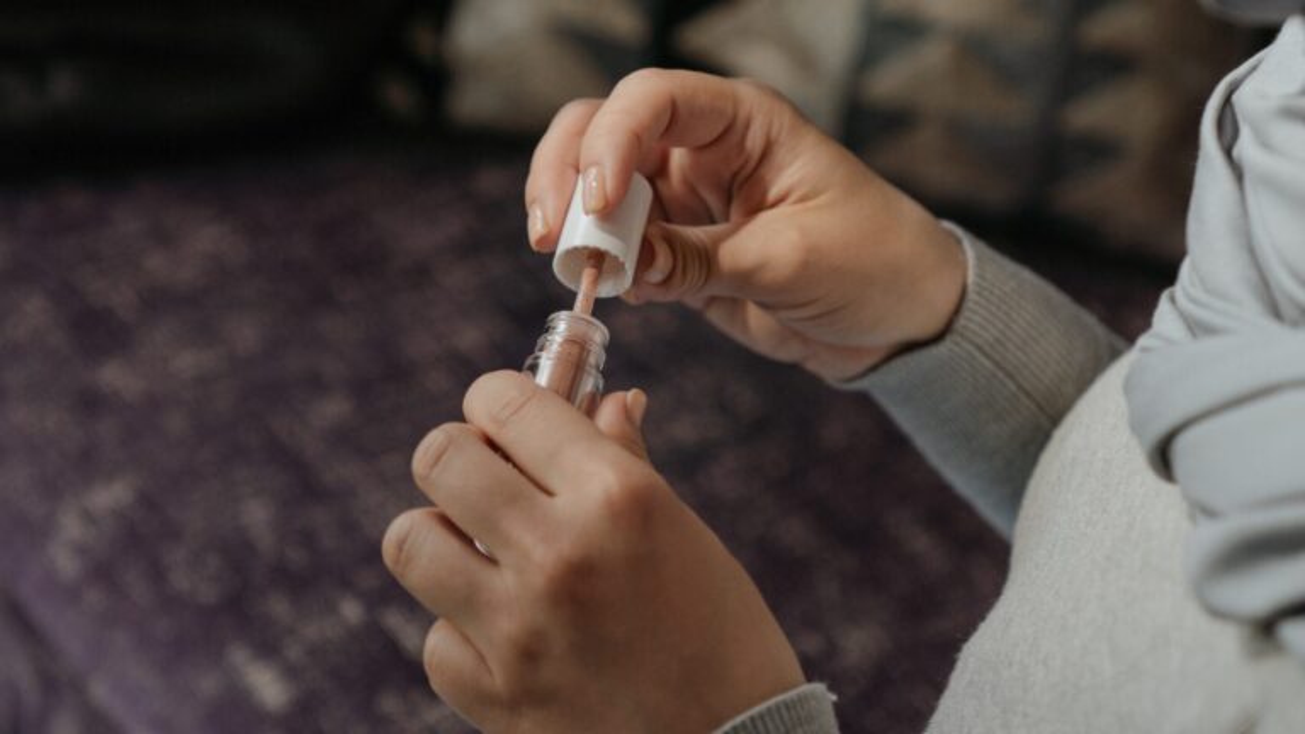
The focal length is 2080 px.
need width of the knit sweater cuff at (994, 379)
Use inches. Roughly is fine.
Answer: 3 inches
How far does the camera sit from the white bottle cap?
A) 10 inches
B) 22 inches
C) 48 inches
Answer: B) 22 inches
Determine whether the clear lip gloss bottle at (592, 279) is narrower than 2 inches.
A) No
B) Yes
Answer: B) Yes
